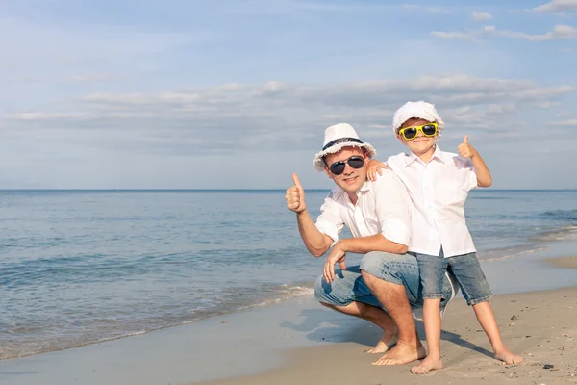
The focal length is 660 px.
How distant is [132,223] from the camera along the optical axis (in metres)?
26.6

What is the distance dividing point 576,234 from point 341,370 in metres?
17.5

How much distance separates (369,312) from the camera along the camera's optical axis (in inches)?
201

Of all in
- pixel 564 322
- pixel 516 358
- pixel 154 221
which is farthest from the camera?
pixel 154 221

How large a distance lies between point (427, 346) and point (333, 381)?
2.61 feet

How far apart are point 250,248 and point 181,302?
7.11m

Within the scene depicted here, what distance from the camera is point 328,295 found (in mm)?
5039

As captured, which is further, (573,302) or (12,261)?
(12,261)

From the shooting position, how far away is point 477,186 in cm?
444

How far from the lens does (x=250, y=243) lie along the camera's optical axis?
17.3 meters

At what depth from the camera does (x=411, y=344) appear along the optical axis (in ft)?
15.4

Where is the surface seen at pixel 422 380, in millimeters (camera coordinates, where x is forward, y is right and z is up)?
(4184, 857, -1201)

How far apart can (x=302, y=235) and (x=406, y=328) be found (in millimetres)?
997

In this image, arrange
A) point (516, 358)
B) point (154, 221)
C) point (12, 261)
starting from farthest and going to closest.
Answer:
point (154, 221), point (12, 261), point (516, 358)

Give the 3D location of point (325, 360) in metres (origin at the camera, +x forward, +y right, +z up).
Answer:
(5.15, 0.29, -1.32)

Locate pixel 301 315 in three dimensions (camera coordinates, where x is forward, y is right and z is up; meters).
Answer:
(7.47, 0.15, -1.40)

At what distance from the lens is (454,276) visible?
4.69m

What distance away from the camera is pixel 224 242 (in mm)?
17656

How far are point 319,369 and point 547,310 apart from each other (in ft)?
9.48

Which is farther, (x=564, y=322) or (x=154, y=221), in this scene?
(x=154, y=221)

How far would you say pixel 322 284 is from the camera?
5.08m

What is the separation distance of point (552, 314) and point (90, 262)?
985 centimetres

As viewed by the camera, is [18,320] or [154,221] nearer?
[18,320]
